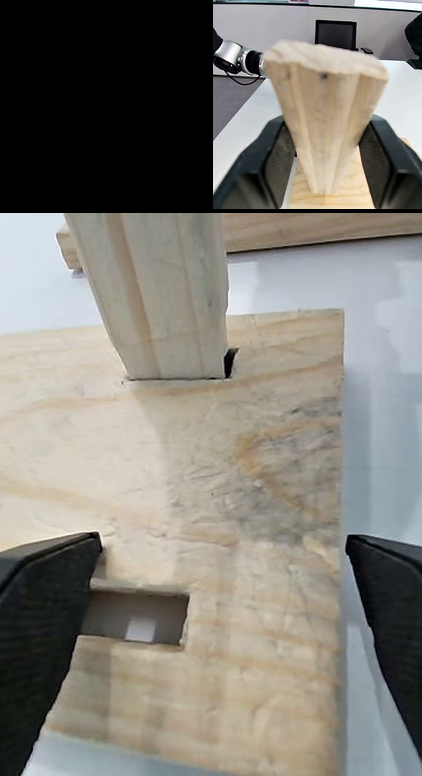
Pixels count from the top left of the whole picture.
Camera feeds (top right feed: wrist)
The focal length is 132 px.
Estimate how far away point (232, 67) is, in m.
0.350
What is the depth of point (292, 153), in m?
0.078
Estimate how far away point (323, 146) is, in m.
0.076
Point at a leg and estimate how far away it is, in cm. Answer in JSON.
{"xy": [324, 117], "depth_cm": 6.4}
